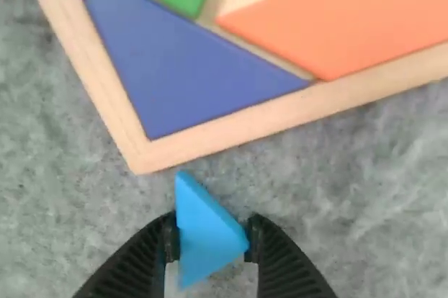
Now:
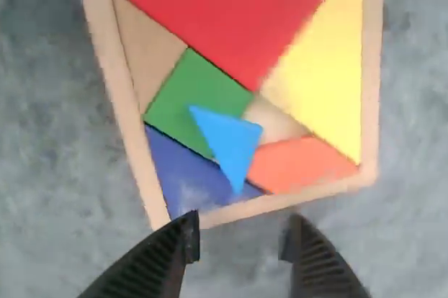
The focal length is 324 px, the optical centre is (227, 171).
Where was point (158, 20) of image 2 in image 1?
out of view
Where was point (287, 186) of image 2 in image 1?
[349, 60]
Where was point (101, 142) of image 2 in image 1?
[24, 10]
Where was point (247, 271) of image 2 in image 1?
[290, 218]
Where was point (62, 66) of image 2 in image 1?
out of view
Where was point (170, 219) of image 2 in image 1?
[151, 135]
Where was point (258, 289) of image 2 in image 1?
[310, 246]
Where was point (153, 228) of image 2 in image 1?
[128, 150]
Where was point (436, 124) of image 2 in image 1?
out of view
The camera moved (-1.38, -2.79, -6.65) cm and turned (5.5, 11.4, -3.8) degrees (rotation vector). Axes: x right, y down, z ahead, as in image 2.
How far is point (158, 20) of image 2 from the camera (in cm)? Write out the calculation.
Match in image 1: out of view, so can't triangulate
Depth ≈ 12.8 cm
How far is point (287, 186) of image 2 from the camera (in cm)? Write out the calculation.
Match in image 1: (349, 60)
Lens distortion: small
With the camera's turn undone = (349, 60) rotated by (-5.5, -11.4, 3.8) degrees = (283, 104)
Disparity in y = 104 - 186 = -82 px
Pixels from centre = 104 - 171 = -67 px
Depth = (focal length * move down - pixels from centre * move ahead) / disparity = (324 * (-2.79) - (-67) * (-6.65)) / (-82) = (-903.96 - 445.55) / (-82) = -1349.51 / (-82) = 16.5 cm
